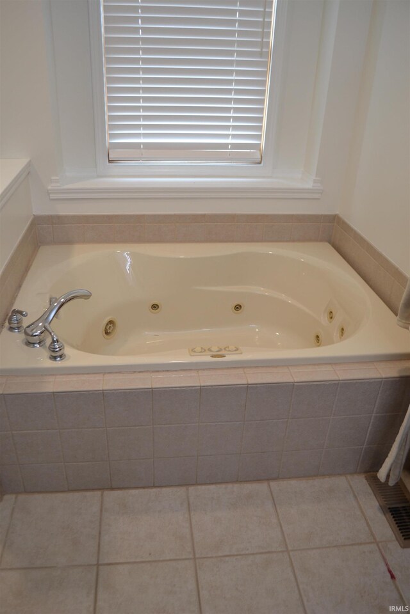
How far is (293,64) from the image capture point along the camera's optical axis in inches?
92.2

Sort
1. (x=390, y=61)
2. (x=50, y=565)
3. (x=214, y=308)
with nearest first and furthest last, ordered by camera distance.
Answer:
(x=50, y=565) → (x=390, y=61) → (x=214, y=308)

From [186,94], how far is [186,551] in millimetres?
1991

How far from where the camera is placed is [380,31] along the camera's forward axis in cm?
209

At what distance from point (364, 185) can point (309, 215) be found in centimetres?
34

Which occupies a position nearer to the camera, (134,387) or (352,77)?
(134,387)

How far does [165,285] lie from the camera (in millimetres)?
2434

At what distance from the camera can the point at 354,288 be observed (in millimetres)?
2176

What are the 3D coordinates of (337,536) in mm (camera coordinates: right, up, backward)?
(456, -790, -1667)

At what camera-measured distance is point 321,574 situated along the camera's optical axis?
5.07 feet

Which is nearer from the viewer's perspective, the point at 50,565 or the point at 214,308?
the point at 50,565

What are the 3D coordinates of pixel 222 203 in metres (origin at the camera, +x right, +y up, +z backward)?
(0.09, 0.52, -2.45)

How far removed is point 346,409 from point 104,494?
93 centimetres

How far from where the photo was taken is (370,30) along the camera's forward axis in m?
2.15

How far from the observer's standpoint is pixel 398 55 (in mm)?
1954

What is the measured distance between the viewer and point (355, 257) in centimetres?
232

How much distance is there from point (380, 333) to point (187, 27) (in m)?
1.63

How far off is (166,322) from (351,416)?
3.52ft

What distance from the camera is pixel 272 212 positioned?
8.20 ft

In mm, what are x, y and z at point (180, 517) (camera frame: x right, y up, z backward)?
(-87, -739, -1706)

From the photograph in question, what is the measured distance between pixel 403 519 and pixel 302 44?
6.88 ft

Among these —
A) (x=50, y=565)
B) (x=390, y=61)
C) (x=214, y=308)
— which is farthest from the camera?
(x=214, y=308)

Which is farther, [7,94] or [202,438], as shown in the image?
[7,94]
